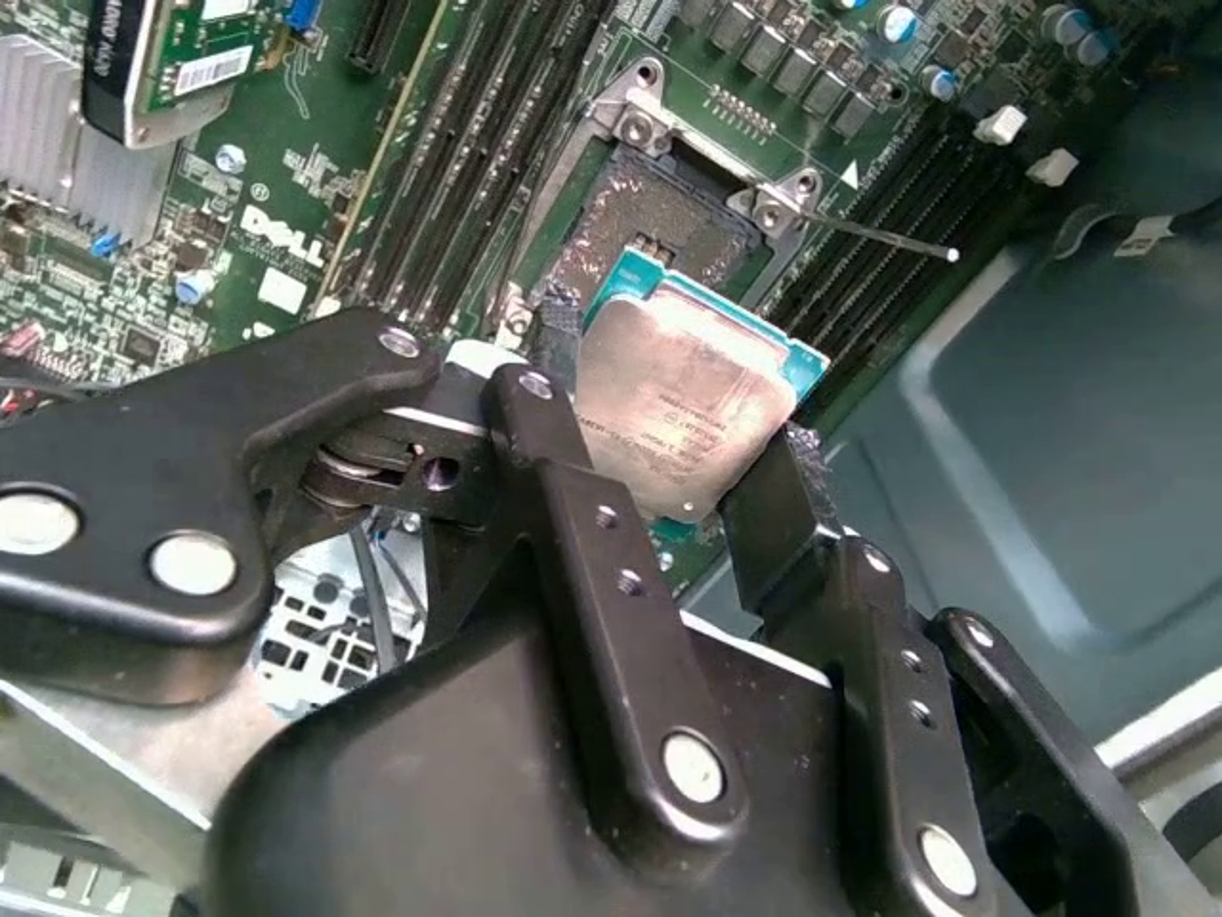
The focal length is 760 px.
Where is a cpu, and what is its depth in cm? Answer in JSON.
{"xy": [697, 392], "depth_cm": 14.0}
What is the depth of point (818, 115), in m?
0.211
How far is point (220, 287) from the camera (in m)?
0.245
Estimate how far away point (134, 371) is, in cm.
26.4
